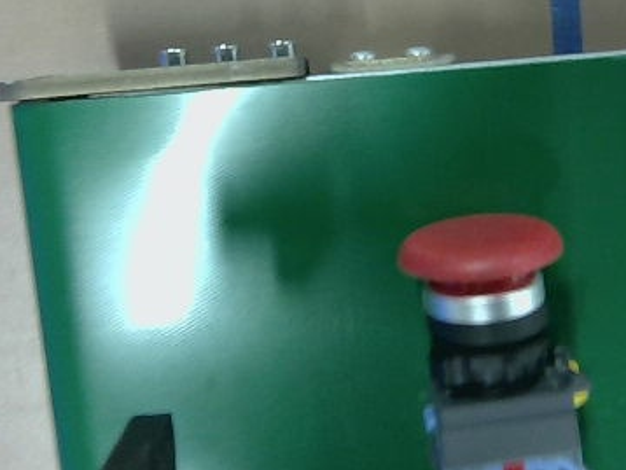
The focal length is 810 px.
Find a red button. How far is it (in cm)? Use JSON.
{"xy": [472, 254], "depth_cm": 20.3}
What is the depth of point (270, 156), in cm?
21.3
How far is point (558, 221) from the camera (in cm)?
21.6
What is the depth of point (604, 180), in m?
0.215
